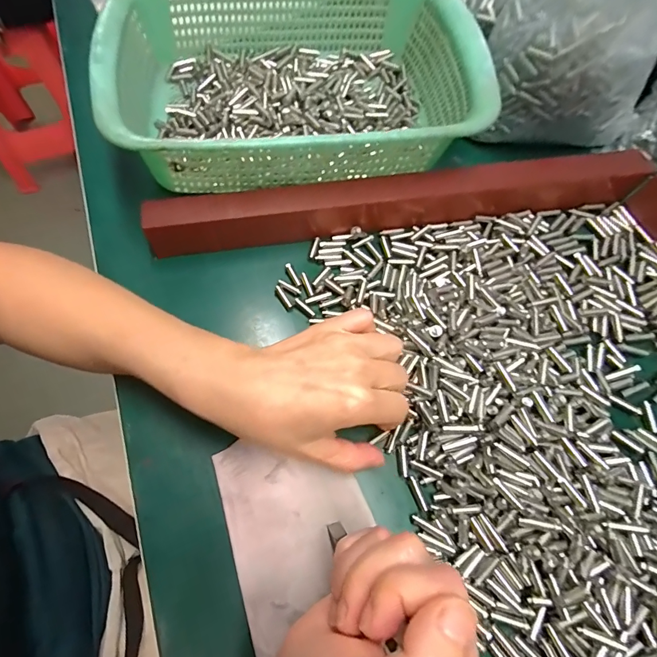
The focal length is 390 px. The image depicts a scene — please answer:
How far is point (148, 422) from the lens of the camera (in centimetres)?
24.6

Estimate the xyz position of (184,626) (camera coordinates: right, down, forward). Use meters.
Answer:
(-0.083, 0.169, 0.205)

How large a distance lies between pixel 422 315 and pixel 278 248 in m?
0.127

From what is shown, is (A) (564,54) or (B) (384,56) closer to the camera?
(A) (564,54)

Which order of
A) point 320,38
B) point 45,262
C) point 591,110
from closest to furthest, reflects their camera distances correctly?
1. point 45,262
2. point 591,110
3. point 320,38

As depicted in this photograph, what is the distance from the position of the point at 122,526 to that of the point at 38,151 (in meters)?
1.278

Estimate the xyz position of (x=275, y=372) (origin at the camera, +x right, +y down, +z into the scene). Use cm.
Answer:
(-3.2, 2.5, 21.1)

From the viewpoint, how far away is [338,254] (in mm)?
317

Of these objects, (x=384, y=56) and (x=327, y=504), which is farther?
(x=384, y=56)

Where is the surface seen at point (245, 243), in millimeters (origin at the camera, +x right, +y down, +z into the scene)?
(-72, -69, 313)

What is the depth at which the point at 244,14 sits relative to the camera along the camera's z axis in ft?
1.209

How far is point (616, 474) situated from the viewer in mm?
262

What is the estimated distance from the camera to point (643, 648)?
22.8 cm

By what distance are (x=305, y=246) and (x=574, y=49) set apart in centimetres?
23.4

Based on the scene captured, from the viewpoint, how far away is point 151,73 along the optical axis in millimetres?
350

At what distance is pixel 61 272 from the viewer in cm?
24.2

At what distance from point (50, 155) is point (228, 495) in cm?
138.1

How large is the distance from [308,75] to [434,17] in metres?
0.125

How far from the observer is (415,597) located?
0.140m

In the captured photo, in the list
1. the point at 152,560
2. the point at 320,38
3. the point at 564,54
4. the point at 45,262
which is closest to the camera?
the point at 152,560

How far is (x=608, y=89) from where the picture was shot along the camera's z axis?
1.075 ft

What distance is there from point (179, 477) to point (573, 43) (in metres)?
0.406

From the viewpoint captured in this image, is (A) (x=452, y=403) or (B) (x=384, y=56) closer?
(A) (x=452, y=403)
